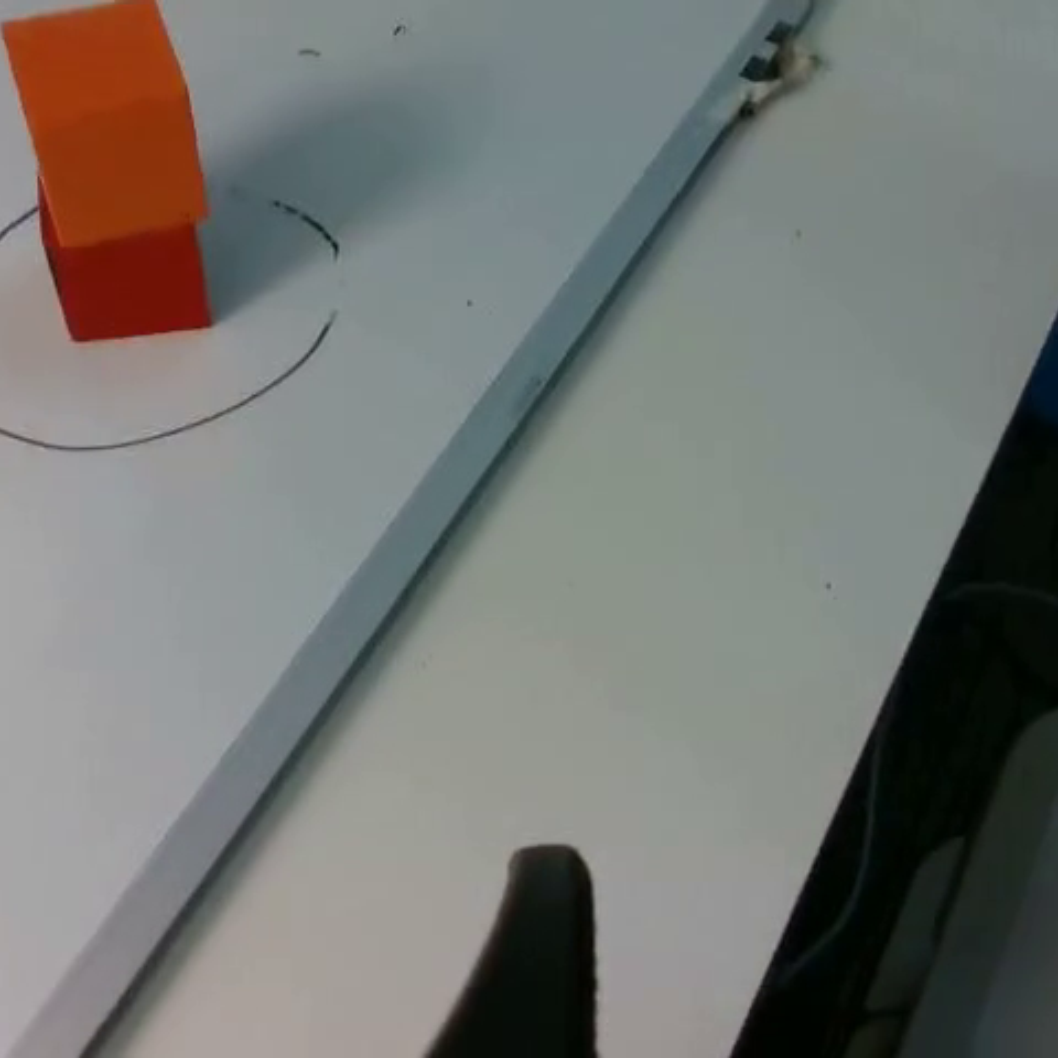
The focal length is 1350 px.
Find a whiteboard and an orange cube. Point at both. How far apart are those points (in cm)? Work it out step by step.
Whiteboard: pixel (84, 607), depth ≈ 43.3 cm
Orange cube: pixel (98, 76), depth ≈ 41.7 cm
Offset in the image plane ≈ 16.4 cm
Depth offset = 43.3 - 41.7 = 1.6 cm
Total distance = √(offset in the image plane² + depth offset²) = √(16.4² + 1.6²) = 16.5 cm
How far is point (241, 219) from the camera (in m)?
0.529
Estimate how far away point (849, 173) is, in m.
0.572
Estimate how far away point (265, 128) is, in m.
0.558
